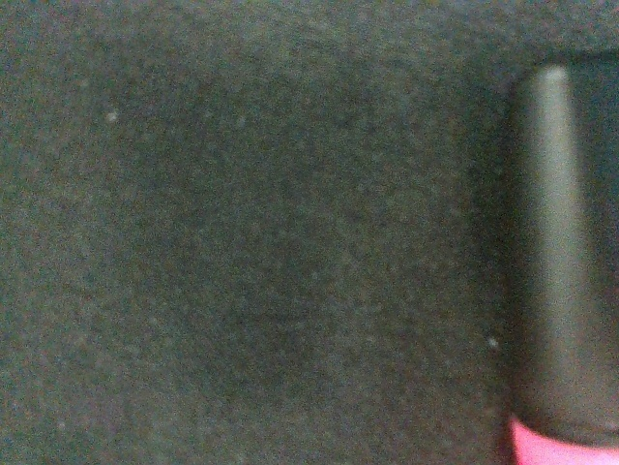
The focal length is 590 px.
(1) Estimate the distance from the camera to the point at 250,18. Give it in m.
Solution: Roughly 0.063 m
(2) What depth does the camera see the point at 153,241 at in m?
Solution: Roughly 0.063 m
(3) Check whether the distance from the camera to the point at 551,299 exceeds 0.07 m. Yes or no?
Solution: No
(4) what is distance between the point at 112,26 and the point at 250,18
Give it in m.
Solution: Roughly 0.015 m
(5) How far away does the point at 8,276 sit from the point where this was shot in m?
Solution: Roughly 0.063 m
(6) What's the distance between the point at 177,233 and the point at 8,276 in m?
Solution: Roughly 0.019 m
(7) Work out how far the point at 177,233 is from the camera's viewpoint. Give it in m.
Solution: Roughly 0.063 m
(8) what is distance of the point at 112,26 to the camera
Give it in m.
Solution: Roughly 0.063 m
